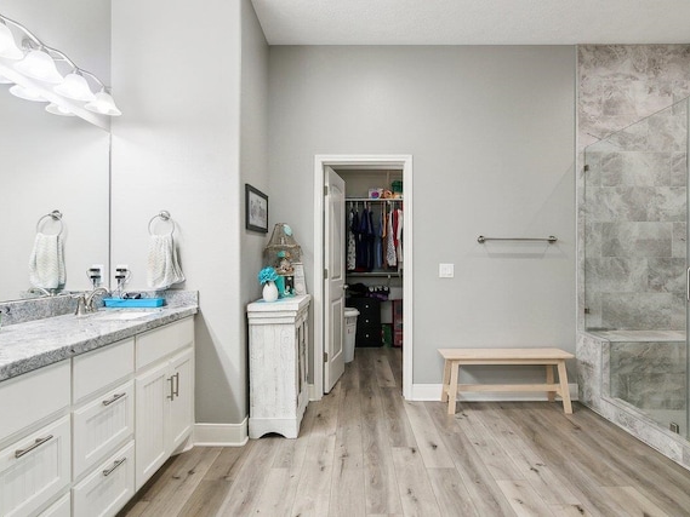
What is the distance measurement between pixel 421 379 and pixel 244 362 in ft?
4.95

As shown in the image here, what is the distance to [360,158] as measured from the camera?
321cm

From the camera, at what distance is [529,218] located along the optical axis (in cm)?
319

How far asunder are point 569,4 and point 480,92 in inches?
31.8

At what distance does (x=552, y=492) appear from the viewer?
74.6 inches

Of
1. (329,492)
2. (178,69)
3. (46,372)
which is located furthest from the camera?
(178,69)

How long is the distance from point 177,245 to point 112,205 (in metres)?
0.50

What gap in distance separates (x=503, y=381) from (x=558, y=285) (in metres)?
0.95

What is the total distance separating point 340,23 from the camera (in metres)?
2.92

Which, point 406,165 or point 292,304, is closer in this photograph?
point 292,304

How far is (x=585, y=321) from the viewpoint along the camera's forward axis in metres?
3.15

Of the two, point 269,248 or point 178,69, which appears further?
point 269,248

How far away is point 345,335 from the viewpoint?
167 inches

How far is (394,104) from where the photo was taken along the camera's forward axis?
3214 millimetres

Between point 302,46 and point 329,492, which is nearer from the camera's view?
point 329,492

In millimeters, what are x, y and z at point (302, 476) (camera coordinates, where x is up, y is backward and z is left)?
(-1191, -2076, 230)

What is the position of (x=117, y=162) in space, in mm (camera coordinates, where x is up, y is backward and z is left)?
(622, -2509, 1477)

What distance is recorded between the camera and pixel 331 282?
11.3 feet

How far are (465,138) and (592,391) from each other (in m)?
2.31

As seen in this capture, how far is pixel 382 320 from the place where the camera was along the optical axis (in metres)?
5.41

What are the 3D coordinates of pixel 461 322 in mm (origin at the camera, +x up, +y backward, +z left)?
(-550, -3206, -998)

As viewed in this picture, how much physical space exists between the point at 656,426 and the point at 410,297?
182cm

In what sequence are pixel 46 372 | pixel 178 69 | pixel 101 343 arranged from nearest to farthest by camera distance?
pixel 46 372, pixel 101 343, pixel 178 69
